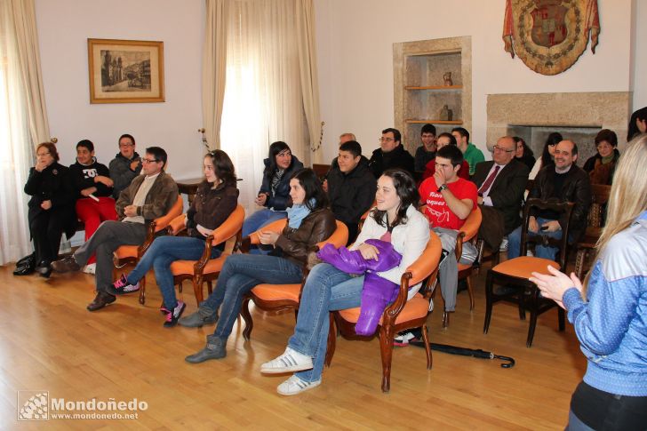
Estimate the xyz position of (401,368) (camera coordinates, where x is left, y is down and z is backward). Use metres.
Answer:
(-0.50, 0.99, -4.27)

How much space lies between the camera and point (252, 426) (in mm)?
3578

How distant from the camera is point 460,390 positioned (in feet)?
12.9

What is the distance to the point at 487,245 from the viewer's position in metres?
5.73

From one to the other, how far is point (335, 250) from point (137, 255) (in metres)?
2.36

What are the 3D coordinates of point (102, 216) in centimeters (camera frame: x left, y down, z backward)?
(241, 1, -719)

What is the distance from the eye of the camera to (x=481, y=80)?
823 cm

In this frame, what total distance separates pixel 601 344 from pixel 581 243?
3487mm

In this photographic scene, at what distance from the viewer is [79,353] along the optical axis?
468cm

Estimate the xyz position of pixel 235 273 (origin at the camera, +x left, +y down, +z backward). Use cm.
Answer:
(61, 40, -456)

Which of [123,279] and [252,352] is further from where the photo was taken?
[123,279]

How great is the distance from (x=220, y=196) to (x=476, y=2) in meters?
4.62

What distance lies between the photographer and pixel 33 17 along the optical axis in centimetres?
715

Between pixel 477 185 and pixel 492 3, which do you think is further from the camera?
pixel 492 3

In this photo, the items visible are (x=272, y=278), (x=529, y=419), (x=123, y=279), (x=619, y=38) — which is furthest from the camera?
(x=619, y=38)

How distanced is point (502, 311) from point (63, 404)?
3363 millimetres

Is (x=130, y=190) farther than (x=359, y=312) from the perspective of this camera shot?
Yes

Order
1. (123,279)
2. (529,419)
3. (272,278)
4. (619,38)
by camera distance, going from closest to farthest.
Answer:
(529,419), (272,278), (123,279), (619,38)

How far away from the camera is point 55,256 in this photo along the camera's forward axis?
22.9 feet

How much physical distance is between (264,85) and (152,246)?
471 cm

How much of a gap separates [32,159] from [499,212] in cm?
511

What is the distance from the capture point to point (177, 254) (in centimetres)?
517

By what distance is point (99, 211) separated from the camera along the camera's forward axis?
716cm
